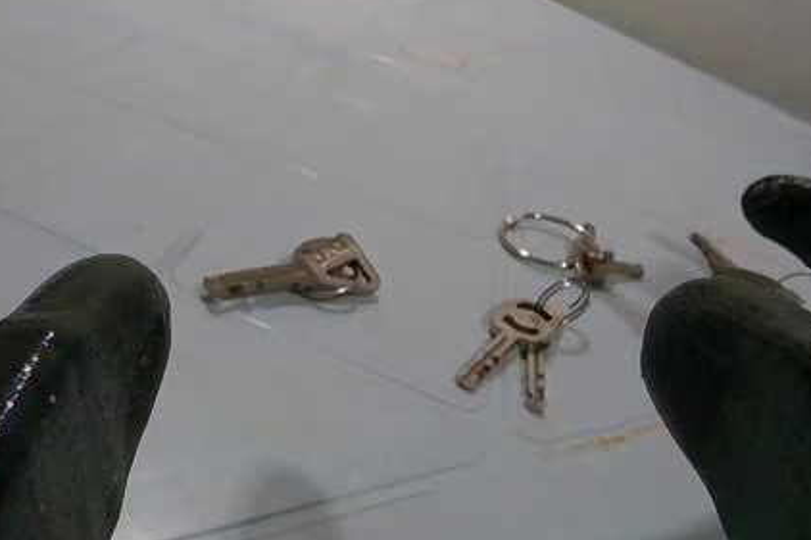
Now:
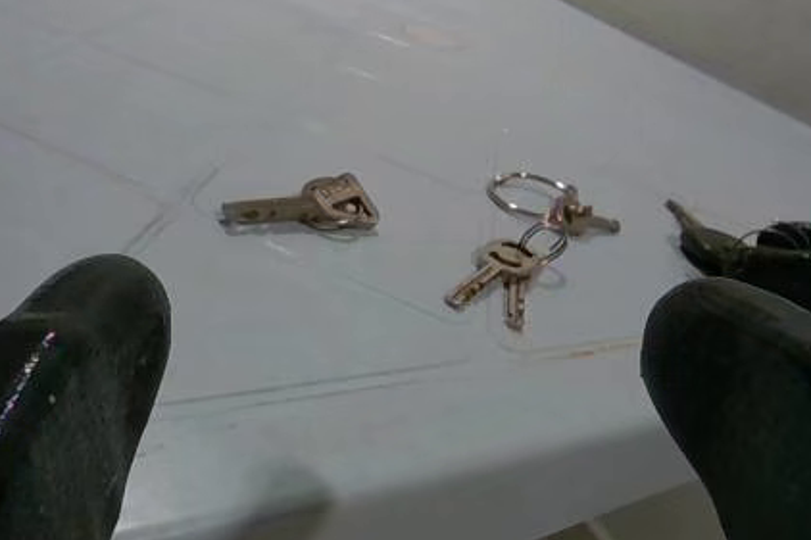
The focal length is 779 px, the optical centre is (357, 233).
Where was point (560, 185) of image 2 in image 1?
[577, 227]
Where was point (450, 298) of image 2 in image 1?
[461, 379]
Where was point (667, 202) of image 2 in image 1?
[691, 235]
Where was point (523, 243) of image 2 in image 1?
[540, 304]
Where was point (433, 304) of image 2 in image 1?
[442, 387]
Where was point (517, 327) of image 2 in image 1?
[538, 410]
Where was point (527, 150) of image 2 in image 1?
[539, 184]
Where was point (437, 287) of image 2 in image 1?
[446, 364]
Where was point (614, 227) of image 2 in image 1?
[637, 272]
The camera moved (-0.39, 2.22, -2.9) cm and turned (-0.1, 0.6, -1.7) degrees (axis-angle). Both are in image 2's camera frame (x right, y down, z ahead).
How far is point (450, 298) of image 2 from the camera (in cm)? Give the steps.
In image 1: (461, 379)
Lens distortion: small
Without the rotation = (461, 379) rotated by (0.1, -0.6, 1.7) degrees = (448, 380)
Shift in y = 380 - 298 = 82 px
Pixels from centre = 380 - 233 = 147 px
Depth = (focal length * move down - pixels from centre * move ahead) / shift = (779 * 2.22 - 147 * (-2.9)) / 82 = (1729.38 - (-426.3)) / 82 = 2155.68 / 82 = 26.3 cm
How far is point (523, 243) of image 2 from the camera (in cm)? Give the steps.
In image 1: (540, 304)
Lens distortion: small
Without the rotation = (540, 304) rotated by (0.1, -0.6, 1.7) degrees = (529, 308)
Shift in y = 308 - 243 = 65 px
Pixels from centre = 308 - 233 = 75 px
Depth = (focal length * move down - pixels from centre * move ahead) / shift = (779 * 2.22 - 75 * (-2.9)) / 65 = (1729.38 - (-217.5)) / 65 = 1946.88 / 65 = 30.0 cm
